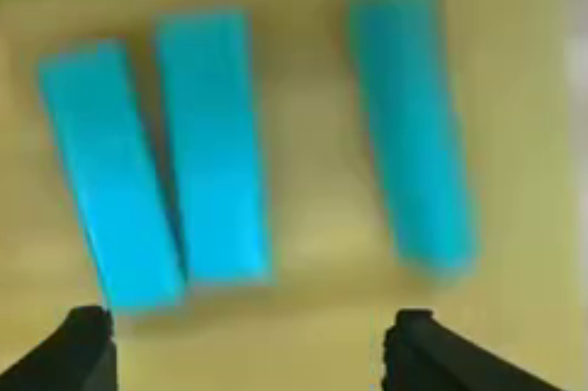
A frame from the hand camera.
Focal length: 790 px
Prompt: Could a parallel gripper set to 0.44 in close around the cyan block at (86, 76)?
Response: No

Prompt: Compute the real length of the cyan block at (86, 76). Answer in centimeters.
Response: 7.7 cm

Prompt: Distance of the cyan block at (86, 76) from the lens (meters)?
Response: 0.218 m

